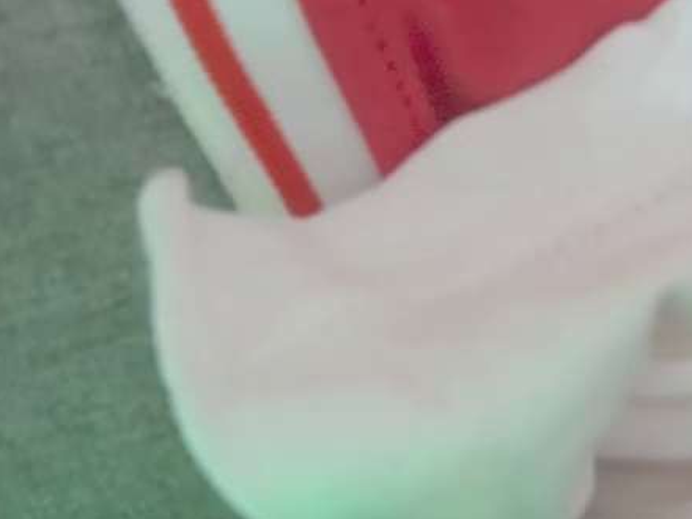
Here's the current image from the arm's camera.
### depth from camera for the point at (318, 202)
8.3 centimeters

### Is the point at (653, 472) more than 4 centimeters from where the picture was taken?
yep

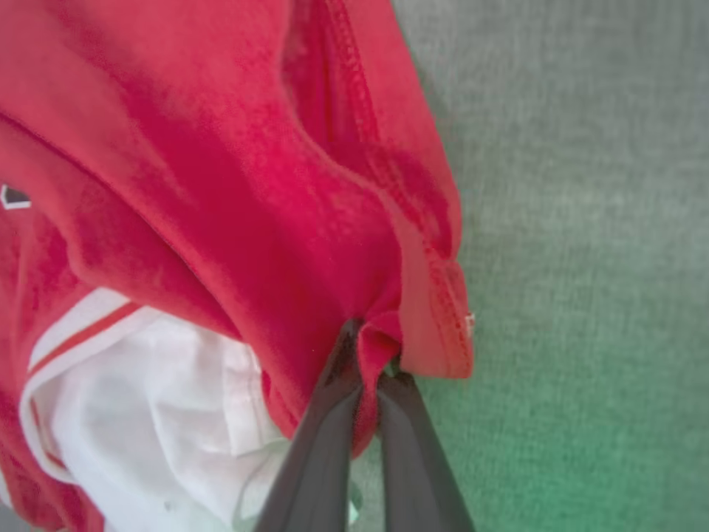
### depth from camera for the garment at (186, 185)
10.0 centimeters

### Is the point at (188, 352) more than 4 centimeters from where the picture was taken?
yep

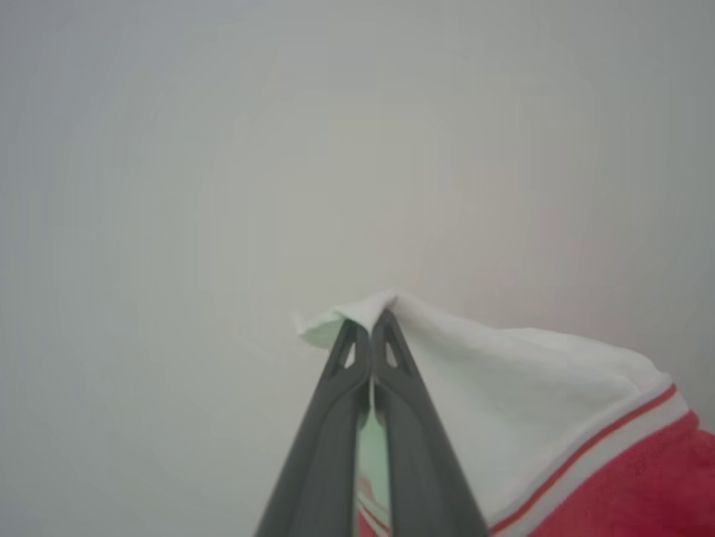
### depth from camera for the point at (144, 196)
27.8 centimeters

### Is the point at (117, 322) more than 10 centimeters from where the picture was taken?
yep

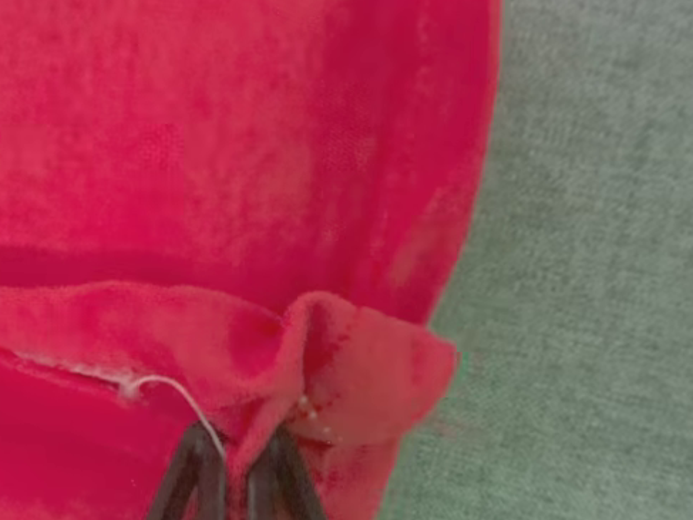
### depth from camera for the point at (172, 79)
12.4 centimeters

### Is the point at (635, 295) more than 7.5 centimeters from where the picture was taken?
yep

